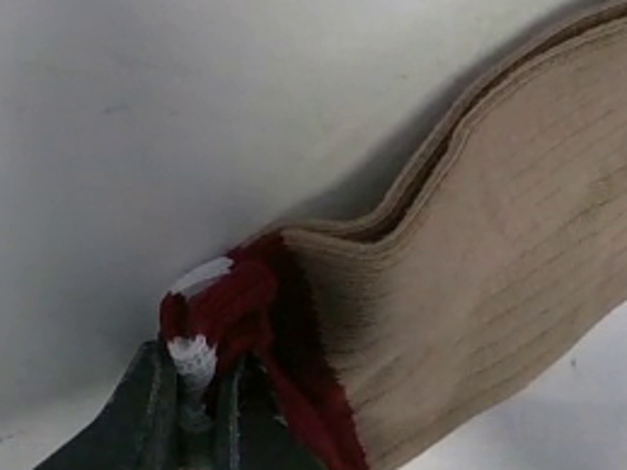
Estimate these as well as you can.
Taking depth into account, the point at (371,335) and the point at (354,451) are 2.5 cm apart.
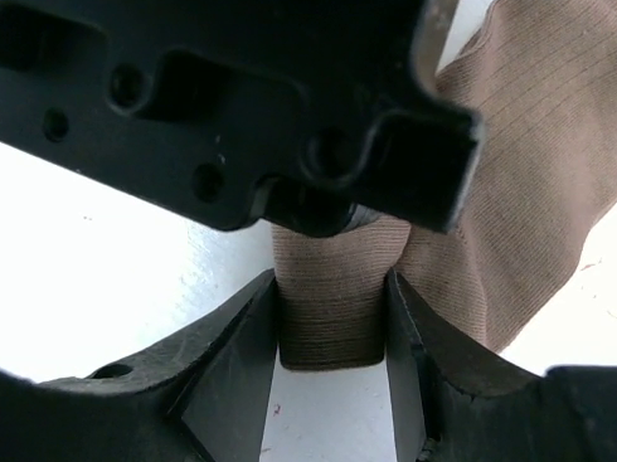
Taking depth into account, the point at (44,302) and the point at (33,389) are 12.1 cm apart.
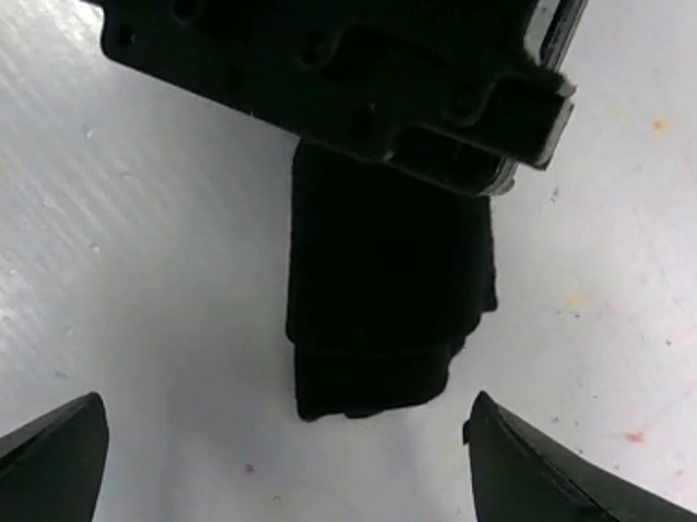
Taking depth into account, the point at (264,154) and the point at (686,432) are 15.4 cm apart.
